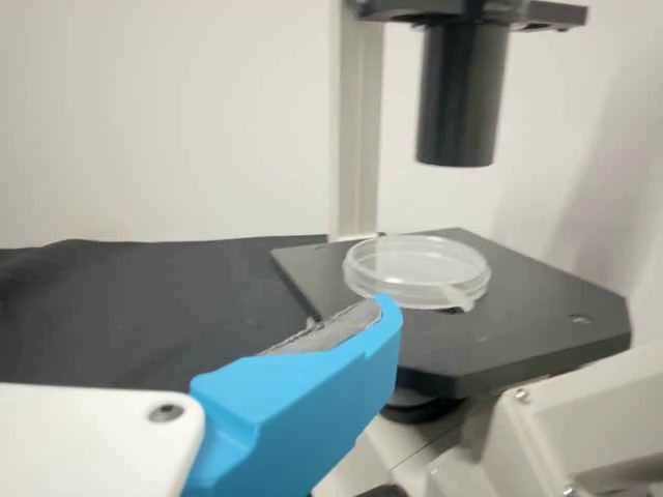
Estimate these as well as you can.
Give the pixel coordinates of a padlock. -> I can't spot any padlock.
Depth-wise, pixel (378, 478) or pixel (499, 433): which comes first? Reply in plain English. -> Out of pixel (378, 478) and pixel (499, 433), closest to the camera is pixel (499, 433).
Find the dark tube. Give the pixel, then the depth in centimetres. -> (461, 93), 23cm
